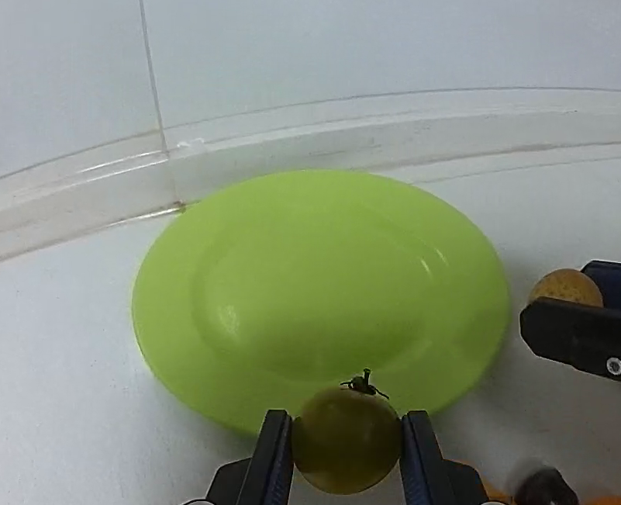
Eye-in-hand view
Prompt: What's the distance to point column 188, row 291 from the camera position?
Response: 276 millimetres

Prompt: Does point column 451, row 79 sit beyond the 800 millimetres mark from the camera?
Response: No

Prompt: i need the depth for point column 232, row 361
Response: 243 millimetres

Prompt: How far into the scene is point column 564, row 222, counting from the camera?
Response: 344 millimetres

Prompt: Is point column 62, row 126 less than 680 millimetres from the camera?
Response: Yes

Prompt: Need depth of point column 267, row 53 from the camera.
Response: 325 millimetres

